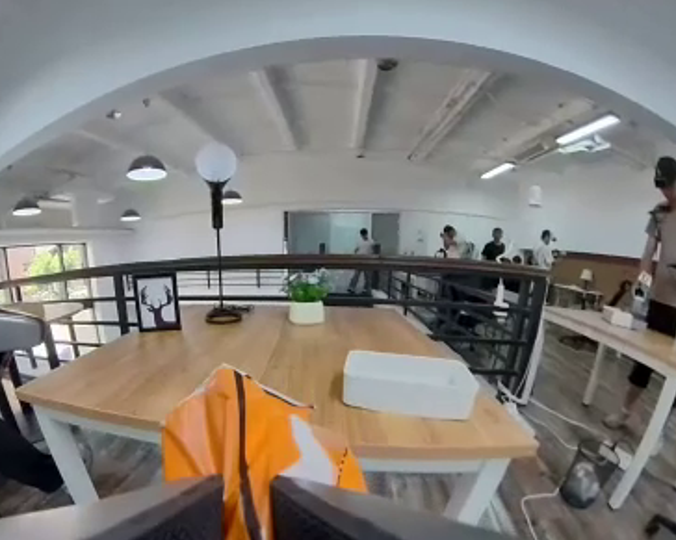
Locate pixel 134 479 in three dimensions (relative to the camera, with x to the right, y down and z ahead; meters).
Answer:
(-0.944, 1.017, 0.867)

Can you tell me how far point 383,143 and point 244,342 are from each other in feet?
21.573

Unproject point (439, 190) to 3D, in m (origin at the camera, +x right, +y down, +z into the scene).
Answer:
(2.261, -1.781, 6.568)

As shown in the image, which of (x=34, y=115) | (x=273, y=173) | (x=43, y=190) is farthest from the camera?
(x=273, y=173)

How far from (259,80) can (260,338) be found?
14.587 feet

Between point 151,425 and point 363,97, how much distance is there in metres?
5.312

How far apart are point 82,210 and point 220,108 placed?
3.711m

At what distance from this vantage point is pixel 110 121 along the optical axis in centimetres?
363.6

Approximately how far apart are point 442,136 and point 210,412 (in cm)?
636.1

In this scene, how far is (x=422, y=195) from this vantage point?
258.71 inches

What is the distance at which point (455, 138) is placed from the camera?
570.2 cm

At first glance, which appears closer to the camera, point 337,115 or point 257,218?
point 337,115

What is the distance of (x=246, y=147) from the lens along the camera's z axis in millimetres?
6176

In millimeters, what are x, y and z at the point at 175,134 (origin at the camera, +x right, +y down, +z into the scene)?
(-2889, -2799, 4762)

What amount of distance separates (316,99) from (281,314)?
4.922 m

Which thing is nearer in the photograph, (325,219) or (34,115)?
(34,115)

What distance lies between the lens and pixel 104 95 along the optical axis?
1.372 meters

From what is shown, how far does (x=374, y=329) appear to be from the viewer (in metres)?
0.993

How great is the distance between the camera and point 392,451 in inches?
14.49

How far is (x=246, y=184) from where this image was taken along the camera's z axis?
21.545 feet

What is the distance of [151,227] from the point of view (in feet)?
19.857

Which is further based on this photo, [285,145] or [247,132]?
[285,145]

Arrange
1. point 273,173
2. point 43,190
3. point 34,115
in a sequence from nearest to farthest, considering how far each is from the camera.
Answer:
point 34,115 → point 43,190 → point 273,173
